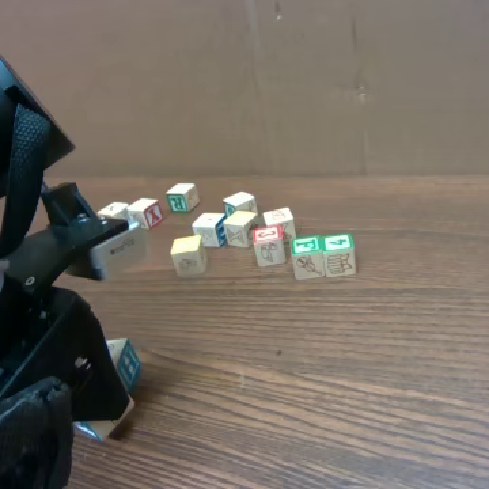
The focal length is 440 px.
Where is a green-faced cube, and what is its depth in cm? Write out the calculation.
Position in the image: (309, 264)
Edges: (305, 238), (309, 277)
Span in pixels = sqrt((309 - 305)**2 + (277 - 238)**2) = 39 px
Actual span ~ 3.9 cm
Distance = focal length * actual span / span in pixels = 440 * 3.9 / 39 = 44.0 cm
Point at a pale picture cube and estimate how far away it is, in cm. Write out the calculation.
Position in the image: (269, 249)
Edges: (266, 227), (271, 264)
Span in pixels = sqrt((271 - 266)**2 + (264 - 227)**2) = 37 px
Actual span ~ 4.0 cm
Distance = focal length * actual span / span in pixels = 440 * 4.0 / 37 = 47.6 cm
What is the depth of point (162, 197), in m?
0.682
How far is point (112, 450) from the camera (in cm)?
29.8
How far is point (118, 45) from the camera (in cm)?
67.3
